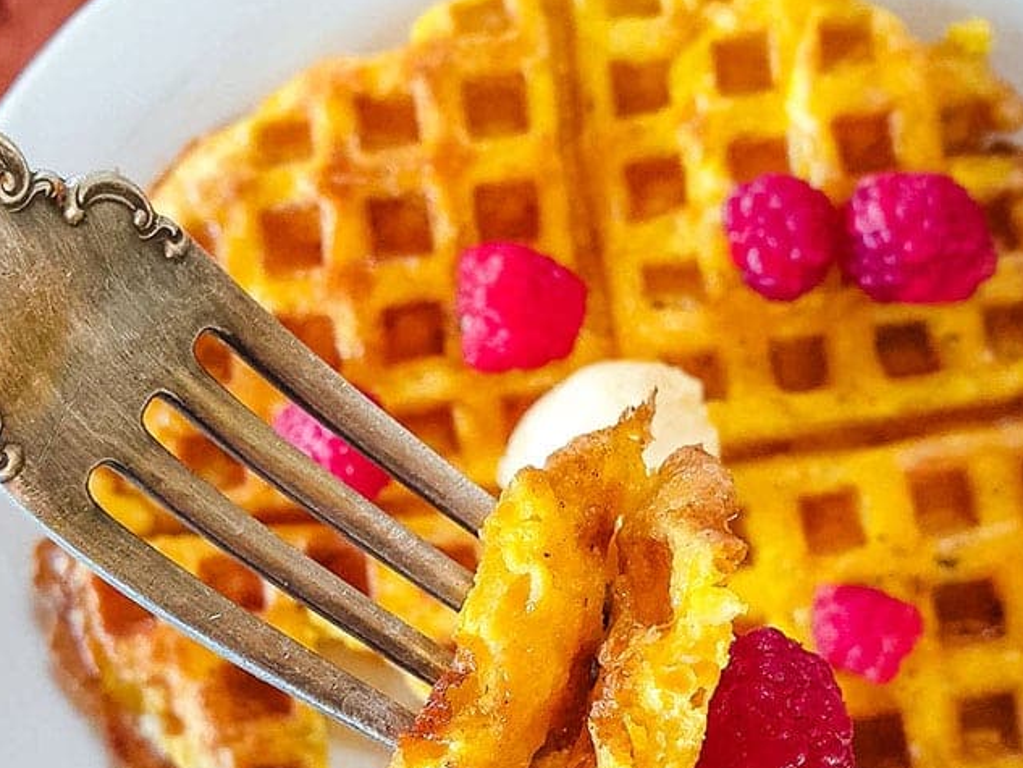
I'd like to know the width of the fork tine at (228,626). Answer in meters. I'd estimate 0.004 meters.
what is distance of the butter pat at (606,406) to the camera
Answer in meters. About 0.271 meters from the camera.
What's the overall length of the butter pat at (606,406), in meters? I make the butter pat at (606,406) about 0.023 meters.
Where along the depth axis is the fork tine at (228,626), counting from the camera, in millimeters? Estimated at 220 millimeters.
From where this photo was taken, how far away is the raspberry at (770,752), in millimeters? Maybe 222 millimeters.
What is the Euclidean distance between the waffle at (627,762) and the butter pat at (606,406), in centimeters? Straight line: 8.0 centimeters.
